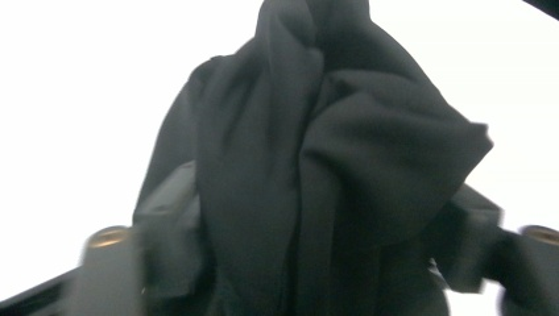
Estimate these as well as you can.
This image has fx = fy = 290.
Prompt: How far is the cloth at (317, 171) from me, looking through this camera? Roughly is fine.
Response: Along the camera's viewing axis, the cloth at (317, 171) is 8 cm out.

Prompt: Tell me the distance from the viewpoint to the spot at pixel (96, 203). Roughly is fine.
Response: The spot at pixel (96, 203) has a depth from the camera of 14 cm.

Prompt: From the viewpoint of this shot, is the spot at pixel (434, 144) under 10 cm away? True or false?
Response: True

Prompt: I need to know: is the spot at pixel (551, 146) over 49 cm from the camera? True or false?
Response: False

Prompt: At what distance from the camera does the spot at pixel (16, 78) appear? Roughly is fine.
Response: Looking through the camera, the spot at pixel (16, 78) is about 17 cm away.

